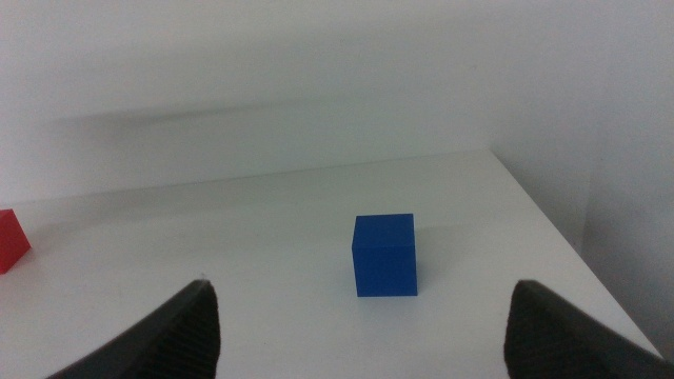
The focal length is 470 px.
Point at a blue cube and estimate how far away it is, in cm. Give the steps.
Location: (382, 246)
Edges: (382, 214), (385, 294)
Apparent size = √((385 - 382)² + (294 - 214)²) = 80 px
Real size ≈ 6.7 cm
Distance from the camera = focal length × real size / apparent size = 470 × 6.7 / 80 = 39.4 cm
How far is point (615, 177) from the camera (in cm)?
59.8
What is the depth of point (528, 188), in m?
0.669
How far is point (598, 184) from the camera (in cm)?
63.5
